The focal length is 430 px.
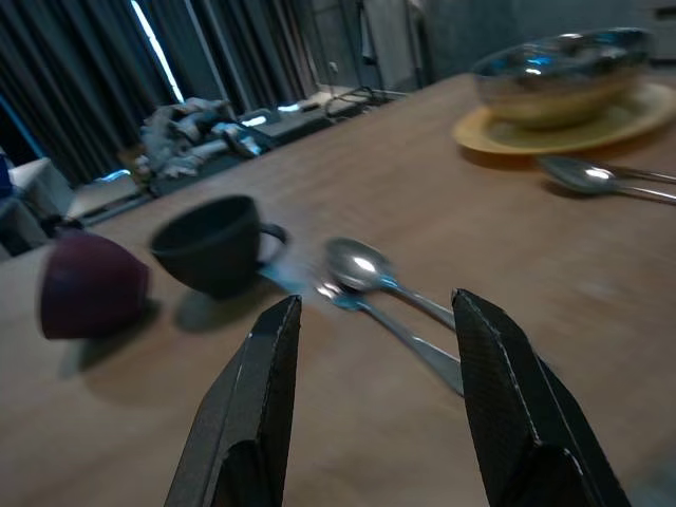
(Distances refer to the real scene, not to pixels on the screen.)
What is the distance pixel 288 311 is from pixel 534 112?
1.346 feet

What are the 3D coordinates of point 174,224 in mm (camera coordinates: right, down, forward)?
(-148, -25, 378)

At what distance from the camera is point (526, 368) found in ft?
0.245

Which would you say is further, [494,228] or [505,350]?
[494,228]

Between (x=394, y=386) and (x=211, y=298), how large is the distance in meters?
0.198

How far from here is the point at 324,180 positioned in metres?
0.547

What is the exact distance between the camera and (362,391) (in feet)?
0.775

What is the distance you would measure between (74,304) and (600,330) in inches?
14.02

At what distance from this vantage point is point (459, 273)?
0.990 ft

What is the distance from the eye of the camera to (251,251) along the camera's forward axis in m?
0.343

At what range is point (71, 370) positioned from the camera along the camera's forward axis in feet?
1.113

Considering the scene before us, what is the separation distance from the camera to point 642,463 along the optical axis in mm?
167

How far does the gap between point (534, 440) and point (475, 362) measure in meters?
0.025

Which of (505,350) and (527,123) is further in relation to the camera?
(527,123)

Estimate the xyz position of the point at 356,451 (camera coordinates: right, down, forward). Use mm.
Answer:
(6, 95, 206)

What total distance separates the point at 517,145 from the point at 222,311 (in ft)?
1.078

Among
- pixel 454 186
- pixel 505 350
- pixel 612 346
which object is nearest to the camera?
pixel 505 350

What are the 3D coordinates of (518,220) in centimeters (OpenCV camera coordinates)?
(13.7, -2.5, 33.8)

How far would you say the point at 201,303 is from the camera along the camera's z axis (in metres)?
0.368

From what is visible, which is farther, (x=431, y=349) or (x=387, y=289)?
(x=387, y=289)

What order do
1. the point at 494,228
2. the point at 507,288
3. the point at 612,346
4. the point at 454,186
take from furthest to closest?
the point at 454,186
the point at 494,228
the point at 507,288
the point at 612,346

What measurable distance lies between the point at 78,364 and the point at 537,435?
1.218 feet

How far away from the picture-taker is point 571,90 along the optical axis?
15.40 inches
